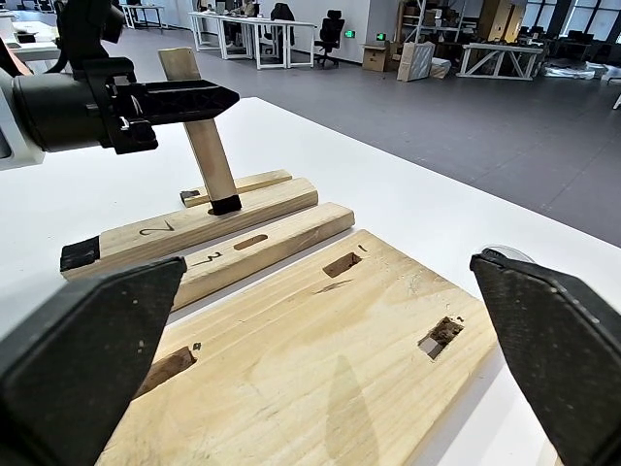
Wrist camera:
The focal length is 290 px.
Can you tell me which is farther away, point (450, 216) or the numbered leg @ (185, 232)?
point (450, 216)
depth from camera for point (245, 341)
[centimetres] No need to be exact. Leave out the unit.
18
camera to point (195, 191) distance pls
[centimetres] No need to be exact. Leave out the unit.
34
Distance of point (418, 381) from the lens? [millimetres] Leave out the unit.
162
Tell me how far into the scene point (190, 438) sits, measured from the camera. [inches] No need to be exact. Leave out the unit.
5
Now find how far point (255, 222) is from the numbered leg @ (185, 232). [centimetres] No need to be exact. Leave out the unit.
7
